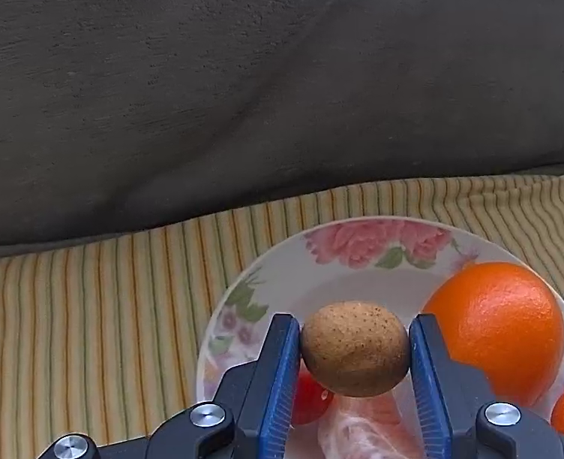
[request] If you measured straight from the red cherry tomato @ [310, 401] to the brown kiwi @ [357, 348] with a ruler, what would you get?
[reply] 0.062 m.
[request] If you measured straight from pixel [538, 230] to the grey blanket @ [214, 48] with a ruler, what would you get?
[reply] 0.229 m.
[request] If you measured straight from the floral plate @ [282, 262] to pixel [24, 421] with a ruler, what would you get?
[reply] 0.147 m.
